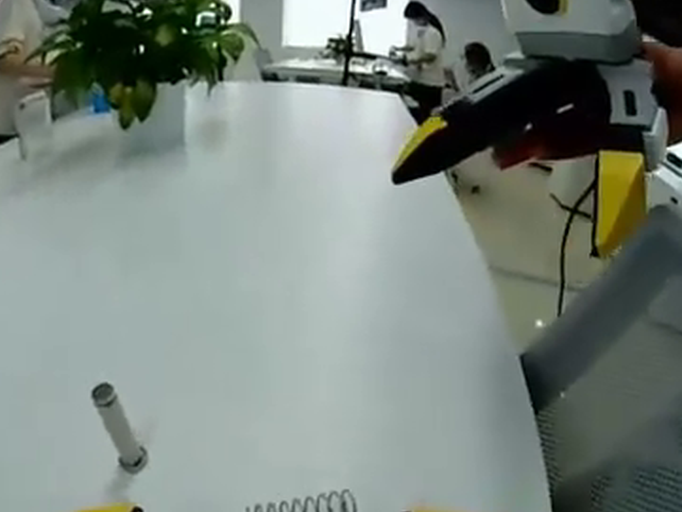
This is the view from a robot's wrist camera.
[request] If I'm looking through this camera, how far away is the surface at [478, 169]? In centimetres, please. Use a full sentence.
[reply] The distance between the lens and the surface at [478, 169] is 382.7 cm.
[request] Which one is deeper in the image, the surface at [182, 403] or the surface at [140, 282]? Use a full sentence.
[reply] Ranking the surface at [140, 282] and the surface at [182, 403] by depth, the farther comes out as the surface at [140, 282].
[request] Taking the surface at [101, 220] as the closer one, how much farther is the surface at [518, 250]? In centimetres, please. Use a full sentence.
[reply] Behind the surface at [101, 220], at a greater camera distance, sits the surface at [518, 250], by 195.0 cm.
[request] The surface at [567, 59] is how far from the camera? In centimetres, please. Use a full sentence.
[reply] The depth of the surface at [567, 59] is 18.8 cm.
